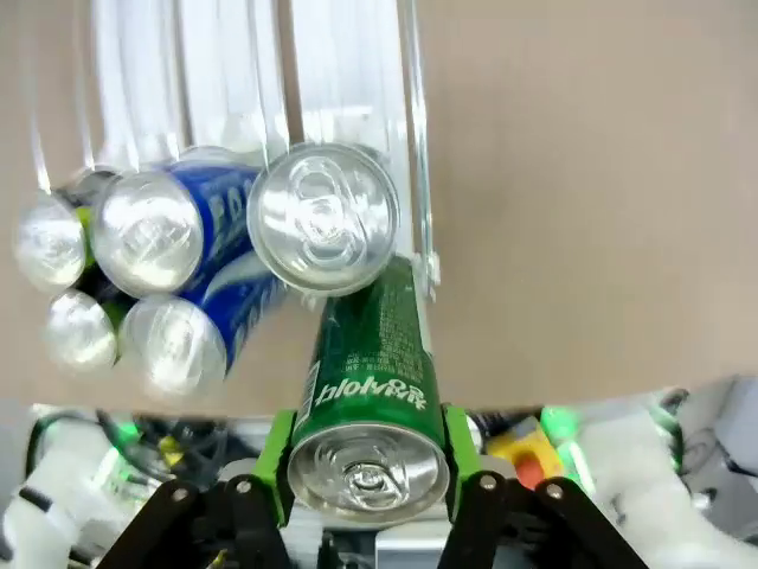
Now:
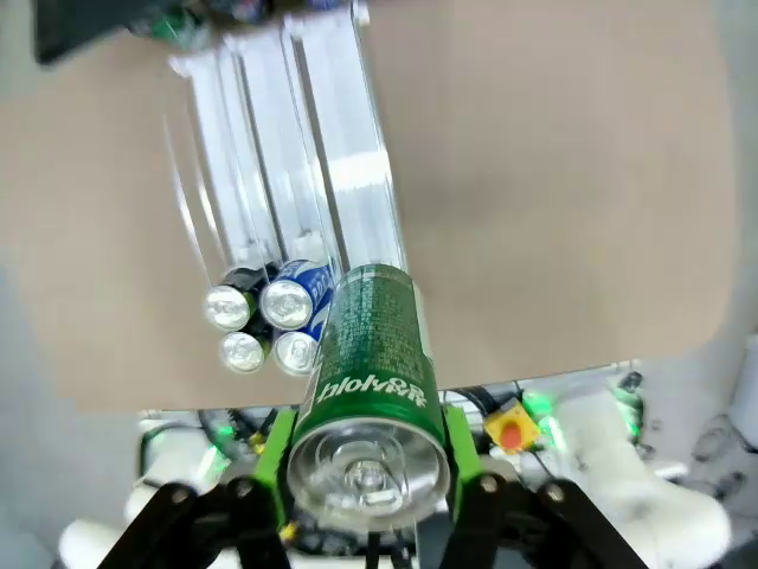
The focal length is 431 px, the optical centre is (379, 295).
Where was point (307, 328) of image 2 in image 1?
[196, 294]
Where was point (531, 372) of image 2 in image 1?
[585, 392]
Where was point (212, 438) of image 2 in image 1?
[112, 437]
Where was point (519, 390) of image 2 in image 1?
[537, 407]
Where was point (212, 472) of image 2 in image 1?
[112, 481]
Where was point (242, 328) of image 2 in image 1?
[77, 286]
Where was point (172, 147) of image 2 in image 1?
out of view
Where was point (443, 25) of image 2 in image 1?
out of view
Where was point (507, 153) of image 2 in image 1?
[602, 27]
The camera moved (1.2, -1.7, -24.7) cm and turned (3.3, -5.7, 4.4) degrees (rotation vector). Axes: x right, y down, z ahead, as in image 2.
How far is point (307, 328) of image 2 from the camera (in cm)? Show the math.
In image 1: (196, 294)
Lens distortion: too large to triangulate
Estimated depth ≈ 42.2 cm
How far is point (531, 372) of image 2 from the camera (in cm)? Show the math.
In image 1: (585, 392)
Lens distortion: too large to triangulate
Estimated depth ≈ 56.9 cm
